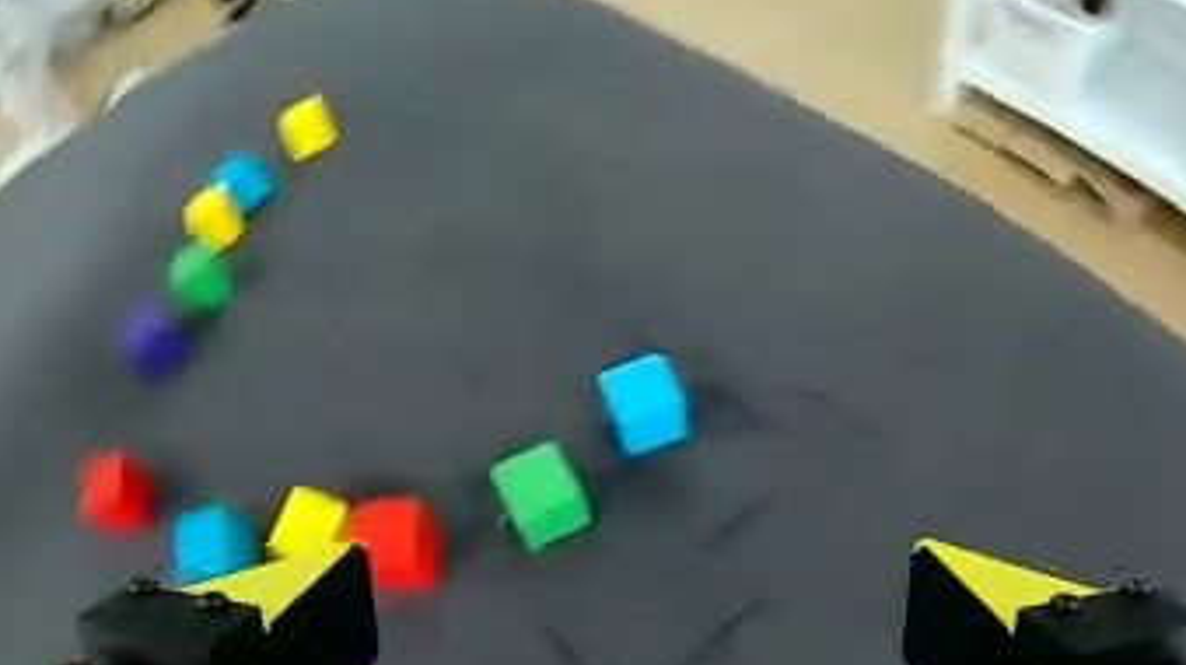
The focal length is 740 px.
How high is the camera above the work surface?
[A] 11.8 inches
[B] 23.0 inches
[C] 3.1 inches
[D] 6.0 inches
[A]
